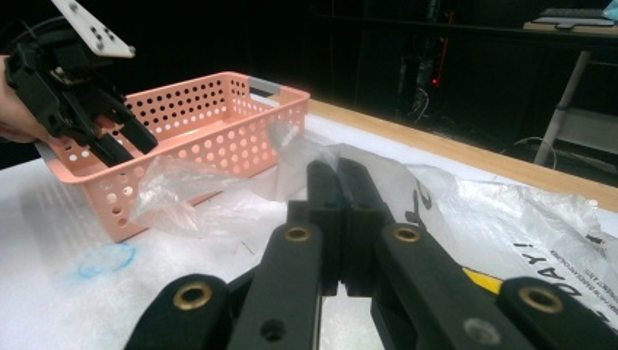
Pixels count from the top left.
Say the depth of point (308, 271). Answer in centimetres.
Around 6.0 centimetres
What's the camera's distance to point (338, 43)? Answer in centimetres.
Around 141.3 centimetres
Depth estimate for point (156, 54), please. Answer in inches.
Around 41.7 inches
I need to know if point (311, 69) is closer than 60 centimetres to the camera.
No
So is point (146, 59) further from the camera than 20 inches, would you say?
Yes
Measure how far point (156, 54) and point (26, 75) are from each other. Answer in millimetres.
Around 895 millimetres
